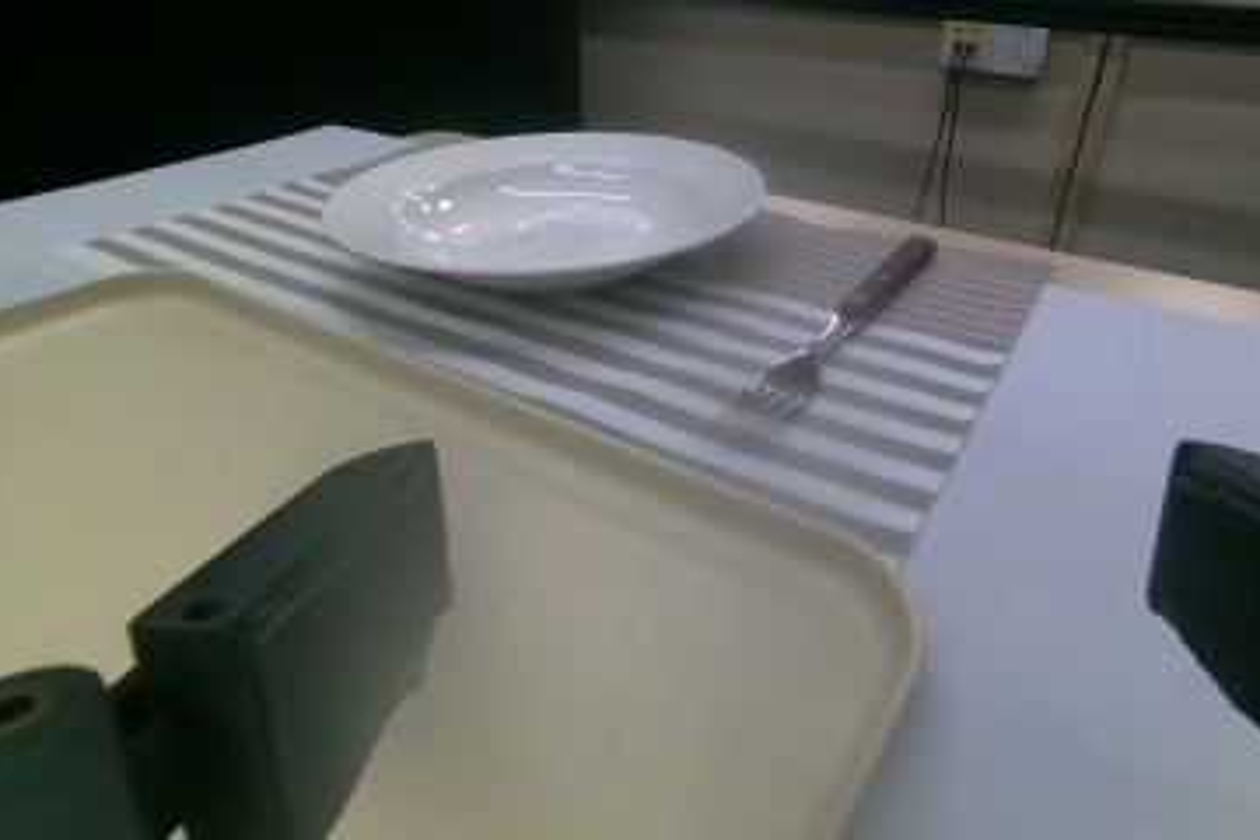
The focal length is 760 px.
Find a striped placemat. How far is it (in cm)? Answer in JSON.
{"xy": [631, 355], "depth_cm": 30.9}
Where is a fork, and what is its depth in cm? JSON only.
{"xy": [785, 383], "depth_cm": 29.3}
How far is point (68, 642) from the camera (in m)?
0.184
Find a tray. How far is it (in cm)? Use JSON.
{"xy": [680, 645], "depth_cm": 18.4}
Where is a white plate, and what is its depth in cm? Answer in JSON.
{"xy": [540, 211], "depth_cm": 42.7}
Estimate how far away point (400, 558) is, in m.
0.076
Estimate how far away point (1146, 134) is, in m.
1.278
